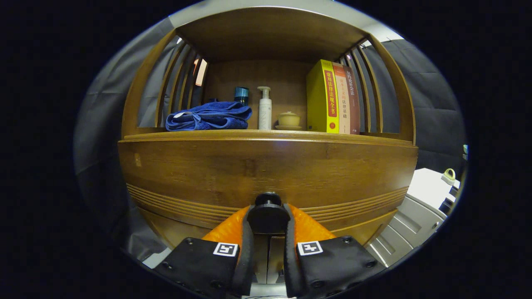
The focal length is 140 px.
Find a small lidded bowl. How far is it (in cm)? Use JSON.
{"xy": [288, 120], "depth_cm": 44.8}
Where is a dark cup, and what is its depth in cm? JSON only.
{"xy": [241, 94], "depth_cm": 46.4}
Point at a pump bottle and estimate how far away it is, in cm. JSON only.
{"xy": [264, 109], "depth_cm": 48.4}
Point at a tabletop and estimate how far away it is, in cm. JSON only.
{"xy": [266, 134], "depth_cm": 13.7}
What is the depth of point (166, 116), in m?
0.286
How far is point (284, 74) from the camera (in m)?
0.509
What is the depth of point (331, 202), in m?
0.155
